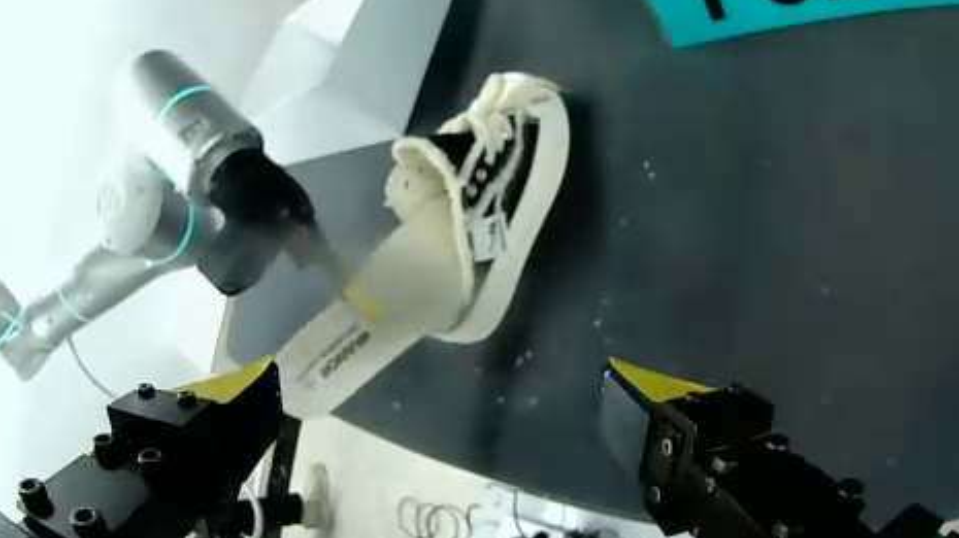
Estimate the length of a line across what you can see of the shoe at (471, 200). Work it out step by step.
Physical size ≈ 13.5 cm
Opposite edges: (395, 168), (539, 229)
Size in pixels = √((539 - 395)² + (229 - 168)²) = 156 px
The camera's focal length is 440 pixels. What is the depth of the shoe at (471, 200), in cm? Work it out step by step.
Distance from the camera = focal length × physical size / size in pixels = 440 × 13.5 / 156 = 38.1 cm
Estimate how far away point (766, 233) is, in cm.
24.3
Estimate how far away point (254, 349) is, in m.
0.657
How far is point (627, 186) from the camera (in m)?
0.335
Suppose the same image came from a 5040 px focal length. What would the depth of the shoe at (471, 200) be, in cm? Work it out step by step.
Distance from the camera = focal length × physical size / size in pixels = 5040 × 13.5 / 156 = 436.2 cm
